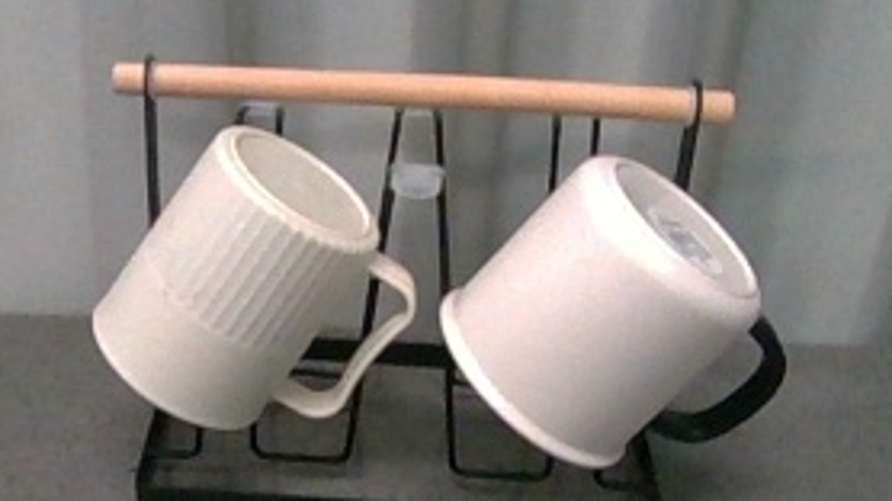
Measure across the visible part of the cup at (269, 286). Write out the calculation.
Actual size ≈ 11.4 cm
Edge pixels: (173, 415), (346, 184)
Apparent size = √((346 - 173)² + (415 - 184)²) = 289 px
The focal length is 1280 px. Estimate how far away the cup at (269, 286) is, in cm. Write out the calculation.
Depth = focal length · actual size / apparent size = 1280 · 11.4 / 289 = 50.5 cm
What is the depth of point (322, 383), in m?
0.589
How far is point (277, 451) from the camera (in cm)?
58.9
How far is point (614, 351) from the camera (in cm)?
46.2
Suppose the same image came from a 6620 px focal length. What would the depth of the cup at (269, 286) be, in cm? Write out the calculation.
Depth = focal length · actual size / apparent size = 6620 · 11.4 / 289 = 261.1 cm
